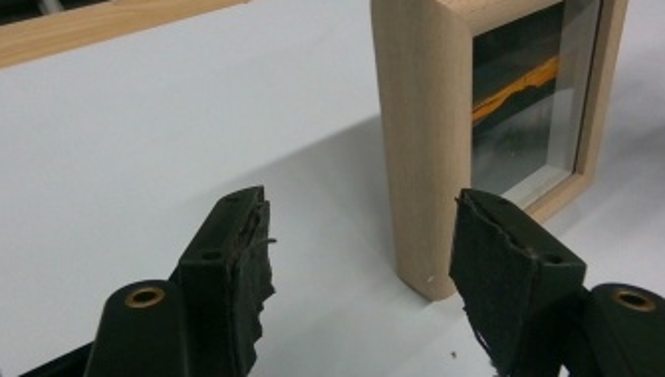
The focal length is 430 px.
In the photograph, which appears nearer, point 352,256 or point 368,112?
point 352,256

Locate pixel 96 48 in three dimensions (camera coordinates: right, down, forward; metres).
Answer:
(-0.167, -0.099, 0.303)

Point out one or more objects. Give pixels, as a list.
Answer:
- glass (523, 98)

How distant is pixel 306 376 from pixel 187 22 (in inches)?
11.07

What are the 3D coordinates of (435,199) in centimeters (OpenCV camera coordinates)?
(3.8, 0.4, 15.9)

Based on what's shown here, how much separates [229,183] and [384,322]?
10.9cm

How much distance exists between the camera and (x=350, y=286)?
19.6 cm

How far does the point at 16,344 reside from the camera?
0.166 meters

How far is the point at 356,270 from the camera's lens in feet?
0.660

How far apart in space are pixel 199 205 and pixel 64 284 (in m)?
0.070

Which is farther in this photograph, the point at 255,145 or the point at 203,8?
the point at 203,8

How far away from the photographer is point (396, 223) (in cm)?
18.4

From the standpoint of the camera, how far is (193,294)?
7.1 cm

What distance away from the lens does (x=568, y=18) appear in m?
0.187

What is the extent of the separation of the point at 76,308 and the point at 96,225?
4.4 centimetres

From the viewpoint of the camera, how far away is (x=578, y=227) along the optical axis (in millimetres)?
231

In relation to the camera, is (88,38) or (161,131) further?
(88,38)

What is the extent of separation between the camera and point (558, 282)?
0.222ft
